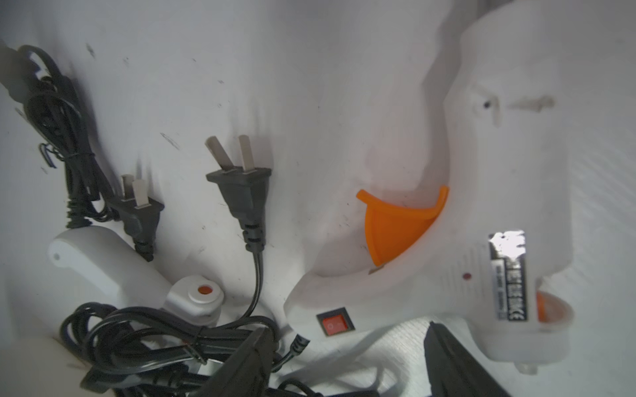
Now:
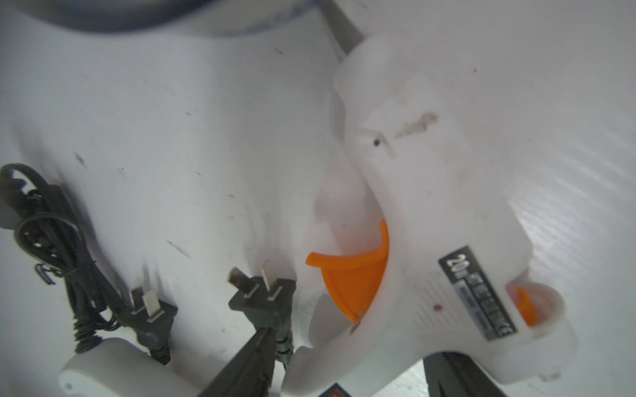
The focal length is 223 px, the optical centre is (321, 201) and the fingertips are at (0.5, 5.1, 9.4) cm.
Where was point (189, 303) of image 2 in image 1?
[175, 200]
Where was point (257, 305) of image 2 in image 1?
[231, 176]
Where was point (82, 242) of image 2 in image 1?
[84, 130]
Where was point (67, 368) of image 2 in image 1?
[57, 238]
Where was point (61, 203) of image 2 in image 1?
[70, 94]
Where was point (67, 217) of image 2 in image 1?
[73, 103]
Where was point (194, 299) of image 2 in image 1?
[179, 195]
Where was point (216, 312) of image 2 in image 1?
[198, 209]
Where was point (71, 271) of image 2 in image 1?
[71, 155]
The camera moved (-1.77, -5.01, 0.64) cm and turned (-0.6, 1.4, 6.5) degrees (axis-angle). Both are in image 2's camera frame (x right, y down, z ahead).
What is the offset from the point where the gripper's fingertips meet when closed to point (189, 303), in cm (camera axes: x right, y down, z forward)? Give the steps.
In image 1: (175, 200)
Lens distortion: small
With the camera's turn undone = (175, 200) rotated by (0.6, -1.4, -6.5) degrees = (168, 215)
Parallax in y = 215 - 303 = -88 px
Pixels from centre = 215 - 201 = 14 px
Depth = (focal length * move down - pixels from centre * move ahead) / parallax = (223 * (-5.01) - 14 * 0.64) / (-88) = (-1117.23 - 8.96) / (-88) = -1126.19 / (-88) = 12.8 cm
Right of the camera: about -7.6 cm
Down from the camera: about 5.5 cm
From the fingertips = (right, down, depth) - fingertips = (-7.6, 5.5, 12.8) - (0.5, 5.1, 9.4) = (-8.1, 0.4, 3.4) cm
Between the fingers? no
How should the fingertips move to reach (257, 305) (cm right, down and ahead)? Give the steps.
In image 1: (231, 176)
Lens distortion: small
With the camera's turn undone = (231, 176) rotated by (0.6, -1.4, -6.5) degrees = (222, 184)
Parallax in y = 184 - 305 = -121 px
Pixels from centre = 184 - 201 = -17 px
Depth = (focal length * move down - pixels from centre * move ahead) / parallax = (223 * (-5.01) - (-17) * 0.64) / (-121) = (-1117.23 - (-10.88)) / (-121) = -1106.35 / (-121) = 9.1 cm
Right of the camera: about -2.6 cm
Down from the camera: about 4.0 cm
From the fingertips = (right, down, depth) - fingertips = (-2.6, 4.0, 9.1) - (0.5, 5.1, 9.4) = (-3.1, -1.1, -0.3) cm
Between the fingers? maybe
